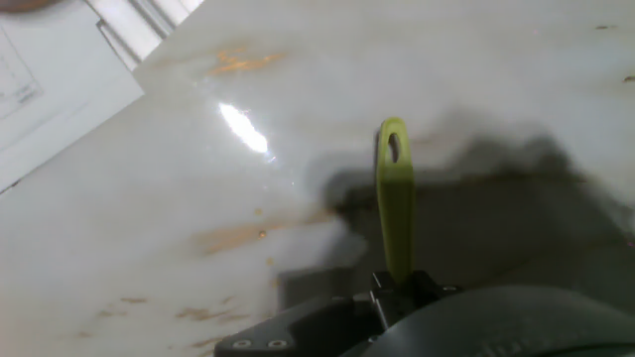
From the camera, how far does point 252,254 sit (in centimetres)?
24.8

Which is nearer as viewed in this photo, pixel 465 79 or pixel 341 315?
pixel 341 315

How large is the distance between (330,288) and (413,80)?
125 mm

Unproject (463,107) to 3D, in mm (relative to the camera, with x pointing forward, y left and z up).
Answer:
(255, -79, 41)

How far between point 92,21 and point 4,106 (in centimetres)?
6.4

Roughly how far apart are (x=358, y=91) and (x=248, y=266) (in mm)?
115

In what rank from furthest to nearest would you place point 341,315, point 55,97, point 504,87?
1. point 504,87
2. point 55,97
3. point 341,315

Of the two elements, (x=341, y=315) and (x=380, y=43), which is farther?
(x=380, y=43)

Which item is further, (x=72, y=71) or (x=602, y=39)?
(x=602, y=39)

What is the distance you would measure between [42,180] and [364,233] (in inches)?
6.88

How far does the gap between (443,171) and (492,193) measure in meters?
0.032

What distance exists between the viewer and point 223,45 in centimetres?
24.3

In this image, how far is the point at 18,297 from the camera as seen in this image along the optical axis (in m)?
0.238

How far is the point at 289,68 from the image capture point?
246 mm

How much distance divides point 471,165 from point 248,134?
12.7 cm

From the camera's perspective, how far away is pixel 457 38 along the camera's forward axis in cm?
25.3

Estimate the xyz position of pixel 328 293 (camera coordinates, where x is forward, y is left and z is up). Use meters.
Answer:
(0.252, -0.003, -0.063)

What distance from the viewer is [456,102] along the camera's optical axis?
254mm

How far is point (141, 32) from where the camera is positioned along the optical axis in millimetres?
239

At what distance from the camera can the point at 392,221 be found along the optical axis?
0.203 meters

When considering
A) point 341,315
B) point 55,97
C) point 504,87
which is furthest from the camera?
point 504,87

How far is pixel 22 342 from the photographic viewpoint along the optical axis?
0.239 m

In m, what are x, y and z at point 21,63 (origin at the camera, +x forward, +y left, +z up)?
(0.233, 0.157, 0.060)
